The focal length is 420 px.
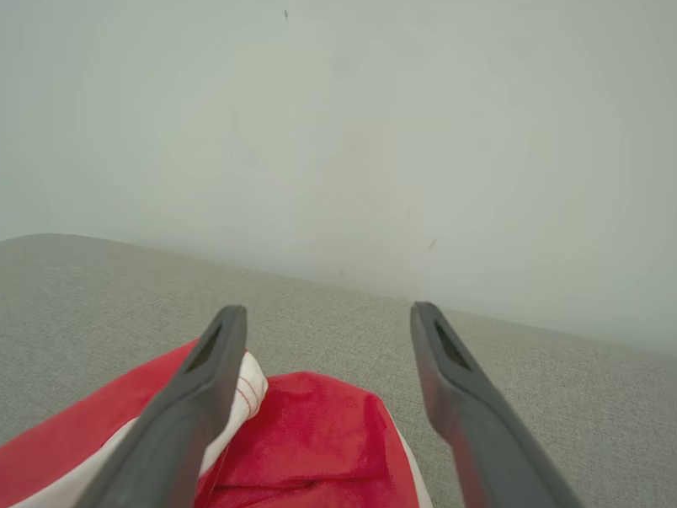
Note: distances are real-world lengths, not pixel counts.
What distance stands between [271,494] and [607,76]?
1.459 feet

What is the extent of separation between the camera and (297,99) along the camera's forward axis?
0.515 metres

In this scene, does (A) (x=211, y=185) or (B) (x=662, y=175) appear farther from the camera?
(A) (x=211, y=185)

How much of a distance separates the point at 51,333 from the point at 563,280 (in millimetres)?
521

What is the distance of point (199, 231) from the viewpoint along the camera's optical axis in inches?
25.70

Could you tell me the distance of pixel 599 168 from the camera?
16.47 inches

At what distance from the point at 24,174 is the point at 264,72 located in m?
0.556

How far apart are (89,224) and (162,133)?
0.268m

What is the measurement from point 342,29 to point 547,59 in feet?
0.690

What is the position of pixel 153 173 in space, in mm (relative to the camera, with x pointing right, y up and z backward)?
(-282, 121, -646)

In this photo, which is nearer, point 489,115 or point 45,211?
point 489,115

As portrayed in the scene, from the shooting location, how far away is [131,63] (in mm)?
589

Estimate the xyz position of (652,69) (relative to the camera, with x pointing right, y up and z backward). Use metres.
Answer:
(0.280, 0.165, -0.377)

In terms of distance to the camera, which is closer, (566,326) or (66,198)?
(566,326)

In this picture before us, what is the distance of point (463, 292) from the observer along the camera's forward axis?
1.707 ft

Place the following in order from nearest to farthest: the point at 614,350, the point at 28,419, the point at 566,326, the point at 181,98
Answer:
the point at 28,419 < the point at 614,350 < the point at 566,326 < the point at 181,98

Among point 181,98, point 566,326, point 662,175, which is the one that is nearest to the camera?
point 662,175

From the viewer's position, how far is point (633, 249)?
1.408 ft

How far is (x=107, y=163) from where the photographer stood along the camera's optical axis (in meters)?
0.677

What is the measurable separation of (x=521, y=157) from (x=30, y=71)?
0.734 m

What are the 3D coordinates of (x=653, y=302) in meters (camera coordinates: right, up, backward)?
(0.344, -0.052, -0.439)

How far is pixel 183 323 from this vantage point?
1.149ft

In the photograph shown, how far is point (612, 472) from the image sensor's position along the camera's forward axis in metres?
0.206
